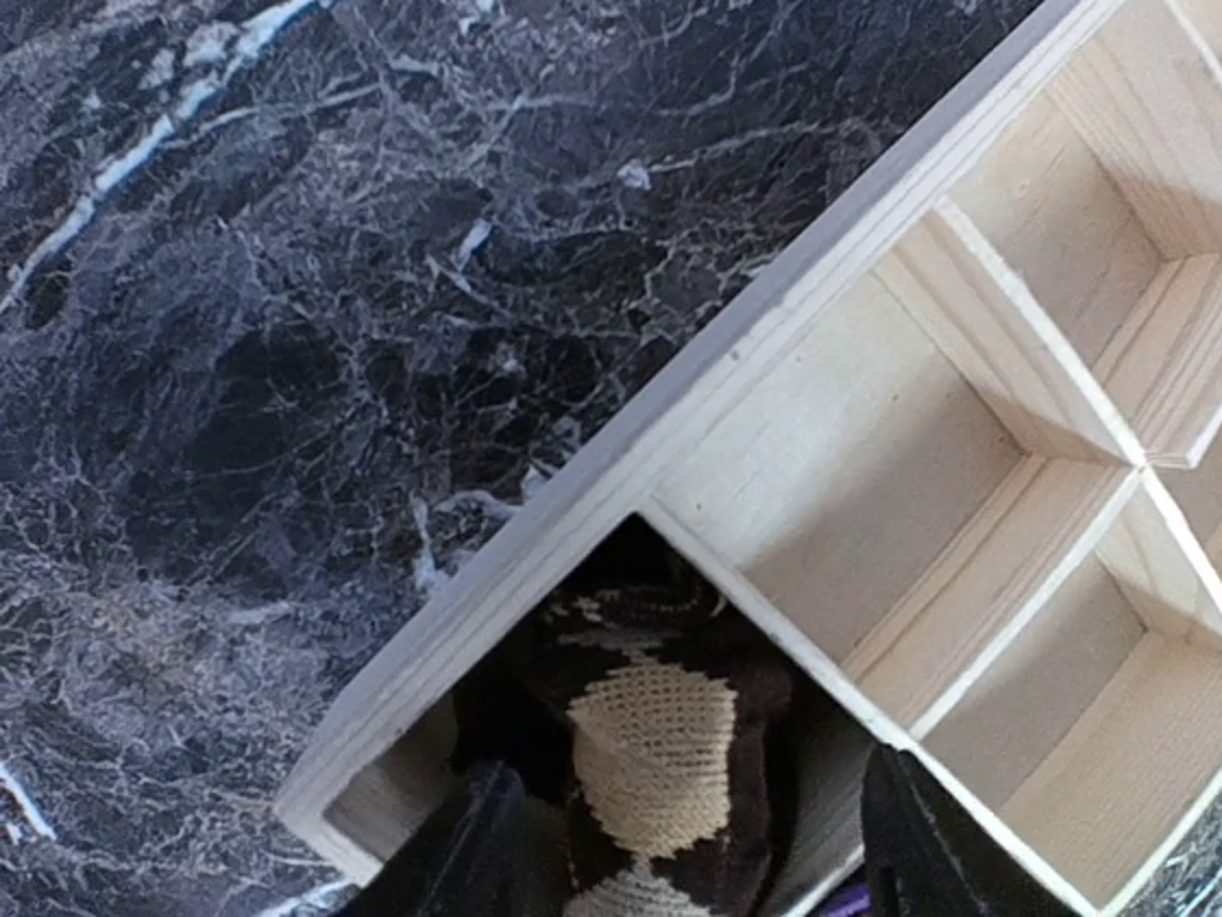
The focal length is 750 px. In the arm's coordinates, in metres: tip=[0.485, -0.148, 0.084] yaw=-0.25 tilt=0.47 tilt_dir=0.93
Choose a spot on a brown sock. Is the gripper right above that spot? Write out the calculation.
Brown sock: at (656, 754)
Spot straight below the gripper: (671, 732)
Error right in the image ≈ -0.002 m
Error up in the image ≈ -0.004 m
Image right, in the arm's axes = (cos(yaw), sin(yaw)) = (cos(-0.25), sin(-0.25)) = (0.969, -0.247)
Image up, in the arm's axes = (-sin(yaw), cos(yaw)) = (0.247, 0.969)
Move = error right × image right + error up × image up = -0.002 × (0.969, -0.247) + (-0.004) × (0.247, 0.969) = (-0.003, -0.003) m
New position = tip + move = (0.485, -0.148) + (-0.003, -0.003) = (0.482, -0.151) m
Length of the move = √((-0.003)² + (-0.003)²) = 0.004 m
Lined up (within 0.02 m)? 0.004 < 0.02, so yes
